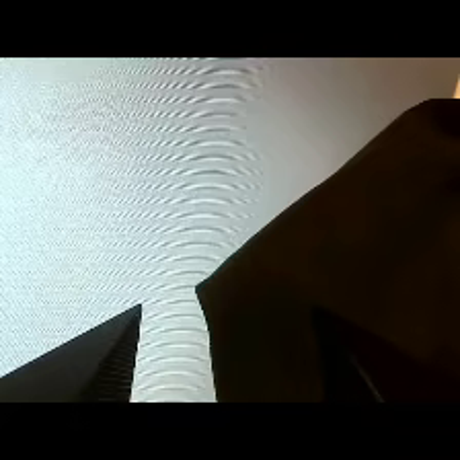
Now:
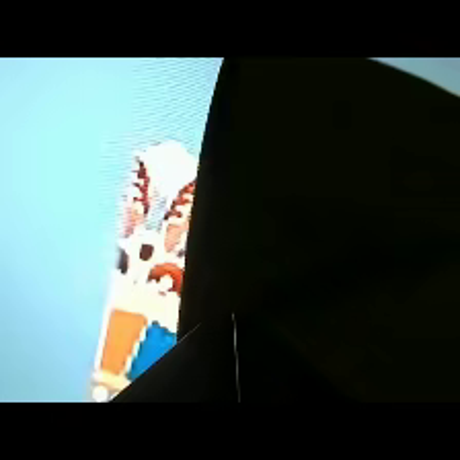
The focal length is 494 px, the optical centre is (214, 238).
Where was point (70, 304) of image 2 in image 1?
out of view
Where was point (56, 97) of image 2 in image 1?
out of view
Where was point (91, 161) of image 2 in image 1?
out of view
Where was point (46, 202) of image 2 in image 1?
out of view
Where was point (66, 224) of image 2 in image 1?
out of view
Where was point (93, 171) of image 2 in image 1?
out of view
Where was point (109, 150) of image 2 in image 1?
out of view
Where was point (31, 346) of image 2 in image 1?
out of view
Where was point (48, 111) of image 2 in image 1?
out of view
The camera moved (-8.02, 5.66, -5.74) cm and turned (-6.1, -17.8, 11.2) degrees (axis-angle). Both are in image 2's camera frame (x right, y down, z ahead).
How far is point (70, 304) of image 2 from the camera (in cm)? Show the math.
In image 1: out of view, so can't triangulate
Depth by eye ≈ 22.0 cm
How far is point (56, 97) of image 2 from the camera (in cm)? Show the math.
In image 1: out of view, so can't triangulate
Depth by eye ≈ 21.1 cm
